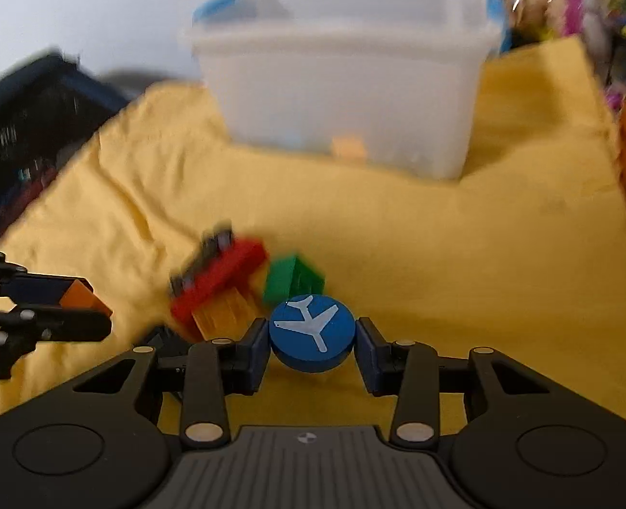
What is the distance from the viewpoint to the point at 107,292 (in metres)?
0.250

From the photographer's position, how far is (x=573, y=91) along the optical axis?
0.885 feet

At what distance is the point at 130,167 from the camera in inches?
13.83

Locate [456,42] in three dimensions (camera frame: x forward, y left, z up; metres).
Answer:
(0.177, -0.087, 0.128)

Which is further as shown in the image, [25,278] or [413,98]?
[413,98]

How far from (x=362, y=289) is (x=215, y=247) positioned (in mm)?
104

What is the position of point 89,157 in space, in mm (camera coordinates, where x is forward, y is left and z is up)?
(377, 281, 119)

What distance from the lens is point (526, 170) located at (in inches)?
11.01

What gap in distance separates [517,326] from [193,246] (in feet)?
0.782

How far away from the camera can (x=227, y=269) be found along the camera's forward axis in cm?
22.1

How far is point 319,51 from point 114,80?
1010 millimetres

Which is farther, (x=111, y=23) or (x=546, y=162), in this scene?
(x=111, y=23)

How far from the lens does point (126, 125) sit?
0.411 m

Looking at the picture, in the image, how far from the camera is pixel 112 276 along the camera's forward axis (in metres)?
0.260

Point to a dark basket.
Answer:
[13,127]

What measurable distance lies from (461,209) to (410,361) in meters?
0.212

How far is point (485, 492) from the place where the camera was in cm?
4.1
